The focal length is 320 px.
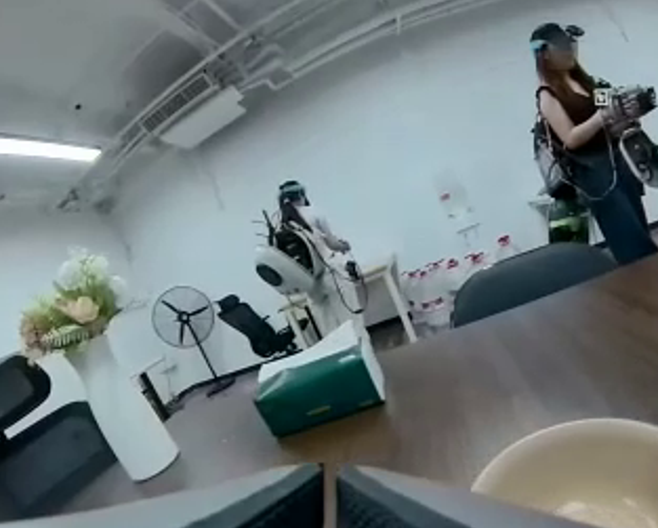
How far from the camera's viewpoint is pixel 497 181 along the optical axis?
279.3 cm

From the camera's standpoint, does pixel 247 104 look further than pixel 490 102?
Yes

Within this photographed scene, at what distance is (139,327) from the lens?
3.84 metres

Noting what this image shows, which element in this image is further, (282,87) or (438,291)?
(282,87)

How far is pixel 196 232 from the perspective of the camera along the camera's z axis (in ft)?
12.24

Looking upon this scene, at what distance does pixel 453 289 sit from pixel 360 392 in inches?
102.56

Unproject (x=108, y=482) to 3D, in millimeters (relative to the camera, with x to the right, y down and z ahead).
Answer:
(-404, 378, 423)

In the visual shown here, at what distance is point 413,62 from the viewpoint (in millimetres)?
2929

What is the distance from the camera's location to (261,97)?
3383 millimetres

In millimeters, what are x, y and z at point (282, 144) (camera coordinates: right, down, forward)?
(-496, -1297, 3372)

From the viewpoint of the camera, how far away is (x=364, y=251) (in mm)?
3193

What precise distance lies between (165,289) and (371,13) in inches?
154.66

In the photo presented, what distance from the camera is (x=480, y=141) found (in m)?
2.82

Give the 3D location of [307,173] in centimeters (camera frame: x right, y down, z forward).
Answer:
(-22.0, -95.0, 332.0)

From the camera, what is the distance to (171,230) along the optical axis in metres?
3.83

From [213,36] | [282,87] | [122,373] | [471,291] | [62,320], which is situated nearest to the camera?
[62,320]

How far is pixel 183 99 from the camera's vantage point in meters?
2.74

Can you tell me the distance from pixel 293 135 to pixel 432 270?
2.00m

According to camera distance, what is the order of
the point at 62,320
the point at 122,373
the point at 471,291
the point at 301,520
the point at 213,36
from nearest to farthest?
the point at 301,520 → the point at 62,320 → the point at 122,373 → the point at 471,291 → the point at 213,36

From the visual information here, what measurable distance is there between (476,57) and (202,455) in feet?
12.10

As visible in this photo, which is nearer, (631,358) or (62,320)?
(631,358)

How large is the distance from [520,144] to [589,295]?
2.98 m

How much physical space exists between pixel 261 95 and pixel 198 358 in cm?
323.8
